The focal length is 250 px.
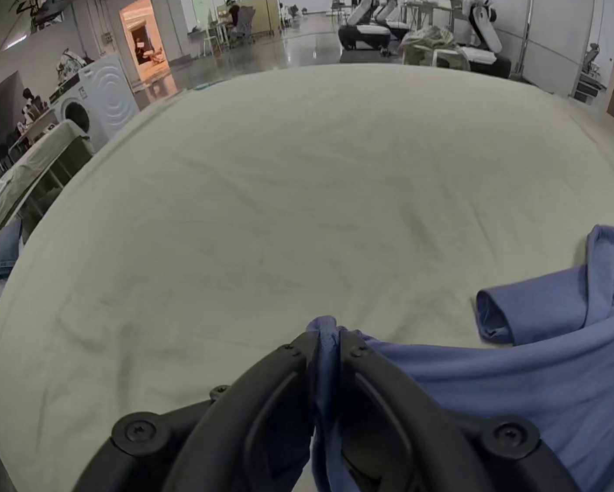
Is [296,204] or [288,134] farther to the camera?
[288,134]

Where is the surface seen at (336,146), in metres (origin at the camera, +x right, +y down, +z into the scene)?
(0.040, -0.139, 0.326)

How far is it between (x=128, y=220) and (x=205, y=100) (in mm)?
467

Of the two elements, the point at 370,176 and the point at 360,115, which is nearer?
the point at 370,176

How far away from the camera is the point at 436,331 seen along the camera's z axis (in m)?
0.16

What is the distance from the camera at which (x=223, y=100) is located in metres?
0.55

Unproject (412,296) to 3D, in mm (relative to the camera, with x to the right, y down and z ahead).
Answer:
(83, 42, 184)

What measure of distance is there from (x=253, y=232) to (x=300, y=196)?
6.7 cm

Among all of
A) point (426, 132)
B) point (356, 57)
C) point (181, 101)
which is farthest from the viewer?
point (356, 57)

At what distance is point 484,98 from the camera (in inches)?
16.35

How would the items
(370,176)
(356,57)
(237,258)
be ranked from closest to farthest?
(237,258), (370,176), (356,57)

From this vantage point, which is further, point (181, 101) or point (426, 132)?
point (181, 101)

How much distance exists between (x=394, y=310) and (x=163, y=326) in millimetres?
202

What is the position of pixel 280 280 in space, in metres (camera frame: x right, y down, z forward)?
(-0.023, 0.030, 0.212)

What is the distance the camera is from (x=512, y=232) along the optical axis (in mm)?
198

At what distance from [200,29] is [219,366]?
7.56 metres

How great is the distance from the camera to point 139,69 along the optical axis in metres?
4.72

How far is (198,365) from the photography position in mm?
175

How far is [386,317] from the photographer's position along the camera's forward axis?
17.8cm

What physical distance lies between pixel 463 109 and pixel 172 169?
552 millimetres

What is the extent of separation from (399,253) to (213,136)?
389mm

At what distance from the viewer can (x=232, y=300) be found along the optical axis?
0.681 ft

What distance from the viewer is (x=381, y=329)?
17.3cm
